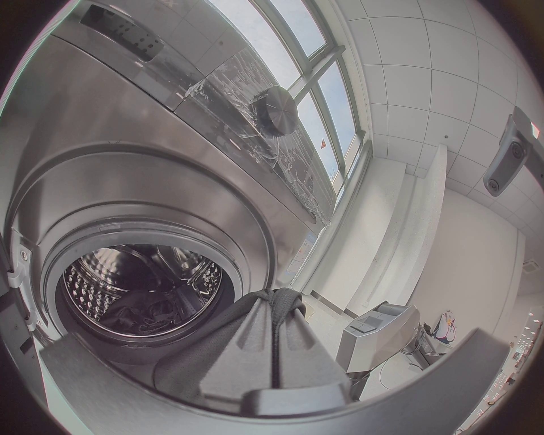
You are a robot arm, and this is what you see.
Question: I'm trying to figure out if pixel <305, 141> or pixel <355, 194> is closer to the camera. Which? Tell me briefly.
Answer: Pixel <305, 141>, by the look of it.

Question: the depth at pixel <148, 164> in inches? No need to be exact. Tell me briefly.
Answer: Depth: 4 inches.

Question: Let me know the depth of pixel <348, 146>. Measure in inches. No need to be exact. Tell me briefly.
Answer: The camera is 79 inches from pixel <348, 146>.

Question: Tell me how far it is between pixel <355, 194> and pixel <348, 146>. Measure in inches. No need to be exact. Tell me briefly.
Answer: Estimated: 31 inches.

